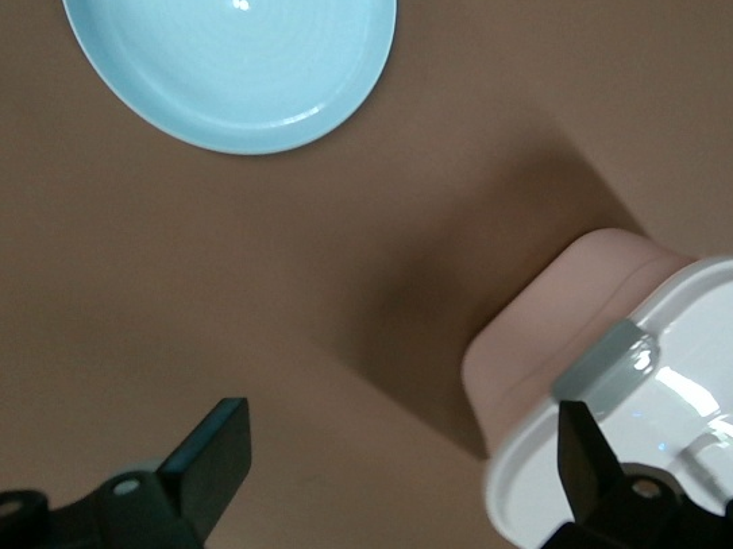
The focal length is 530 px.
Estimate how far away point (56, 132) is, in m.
0.317
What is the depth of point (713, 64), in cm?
42.5
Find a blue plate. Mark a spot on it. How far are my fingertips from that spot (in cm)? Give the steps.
Where the fingertips would meet: pixel (403, 428), depth ≈ 16.4 cm
Blue plate: pixel (235, 19), depth ≈ 31.9 cm
Ahead = object depth - fingertip depth = 31.9 - 16.4 = 15.5 cm
Right of the fingertips ≈ -11.3 cm
Down from the fingertips ≈ -19.2 cm
Distance = √(ahead² + right² + down²) = √(15.5² + (-11.3)² + (-19.2)²) = 27.1 cm
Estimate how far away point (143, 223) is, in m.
0.349
